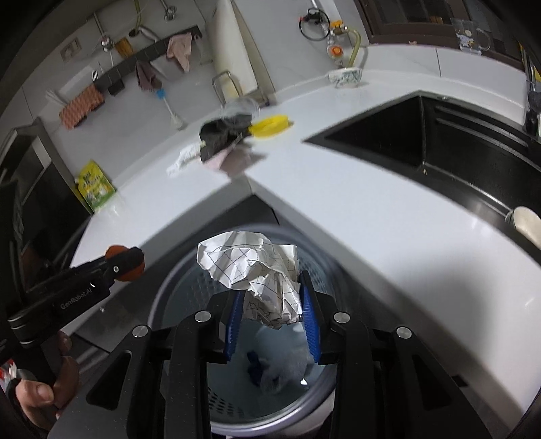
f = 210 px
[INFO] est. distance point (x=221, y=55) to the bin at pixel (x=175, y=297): 71.0 cm
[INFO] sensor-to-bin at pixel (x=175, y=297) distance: 28.5 cm
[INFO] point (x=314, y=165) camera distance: 22.5 cm
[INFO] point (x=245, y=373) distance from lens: 34.7 cm
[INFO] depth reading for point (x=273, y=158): 27.6 cm
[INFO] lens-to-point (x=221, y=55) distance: 49.0 cm
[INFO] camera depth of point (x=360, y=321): 7.2 cm
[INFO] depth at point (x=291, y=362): 34.5 cm
